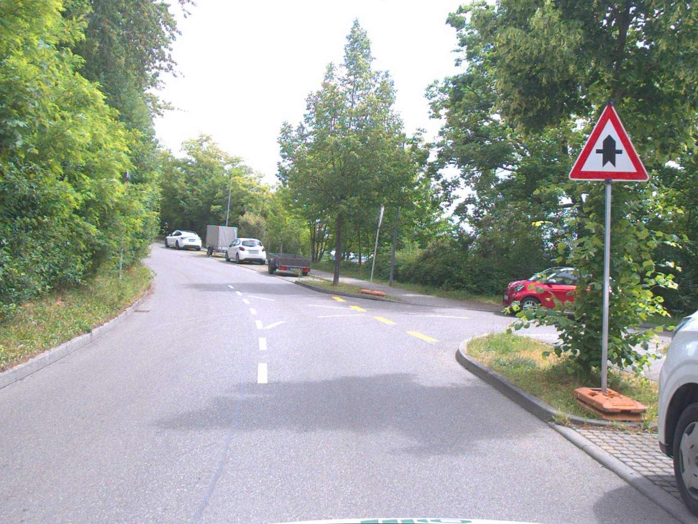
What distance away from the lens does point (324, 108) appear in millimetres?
25910

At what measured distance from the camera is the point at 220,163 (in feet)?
221

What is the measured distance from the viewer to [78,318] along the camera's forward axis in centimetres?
1160

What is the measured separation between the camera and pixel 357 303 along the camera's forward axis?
21.4m

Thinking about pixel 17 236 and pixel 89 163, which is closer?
pixel 17 236

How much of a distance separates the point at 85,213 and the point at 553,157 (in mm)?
16270

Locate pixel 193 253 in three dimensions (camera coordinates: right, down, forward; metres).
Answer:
(-11.37, -0.62, 52.19)

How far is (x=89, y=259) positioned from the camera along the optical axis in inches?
555

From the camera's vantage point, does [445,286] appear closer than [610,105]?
No

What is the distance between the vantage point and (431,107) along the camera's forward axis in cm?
3091

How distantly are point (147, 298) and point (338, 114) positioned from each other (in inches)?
388

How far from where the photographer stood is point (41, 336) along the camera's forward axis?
384 inches

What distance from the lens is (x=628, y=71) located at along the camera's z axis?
830cm

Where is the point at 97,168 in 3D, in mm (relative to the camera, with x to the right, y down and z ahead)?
(-4644, -1646, 13263)

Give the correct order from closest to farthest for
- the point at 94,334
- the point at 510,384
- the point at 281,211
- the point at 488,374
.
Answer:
the point at 510,384
the point at 488,374
the point at 94,334
the point at 281,211

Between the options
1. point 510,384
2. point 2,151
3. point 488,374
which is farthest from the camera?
point 488,374

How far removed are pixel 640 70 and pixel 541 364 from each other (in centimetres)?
389

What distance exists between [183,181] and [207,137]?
585 centimetres

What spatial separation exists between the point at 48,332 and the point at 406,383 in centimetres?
522

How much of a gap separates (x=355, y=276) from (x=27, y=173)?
2679 cm

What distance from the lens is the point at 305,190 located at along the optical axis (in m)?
26.8

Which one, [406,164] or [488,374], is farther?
[406,164]

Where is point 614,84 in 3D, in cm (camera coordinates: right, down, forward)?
(334, -212, 871)
